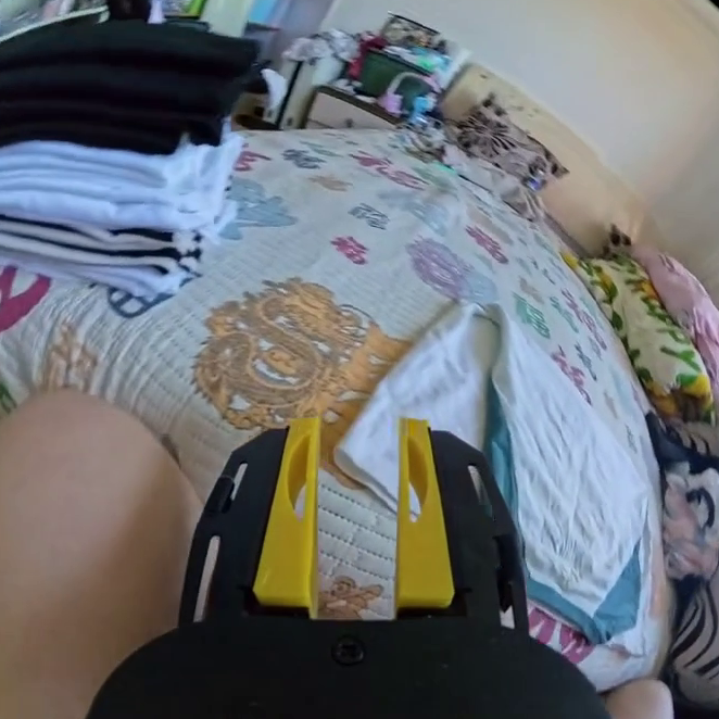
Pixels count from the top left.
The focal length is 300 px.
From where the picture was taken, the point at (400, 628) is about 42 millimetres away.
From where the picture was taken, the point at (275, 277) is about 264 millimetres away.
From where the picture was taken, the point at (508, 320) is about 375 millimetres away.
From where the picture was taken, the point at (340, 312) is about 275 millimetres away.
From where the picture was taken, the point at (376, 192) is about 489 millimetres away.
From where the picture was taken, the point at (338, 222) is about 370 millimetres away.
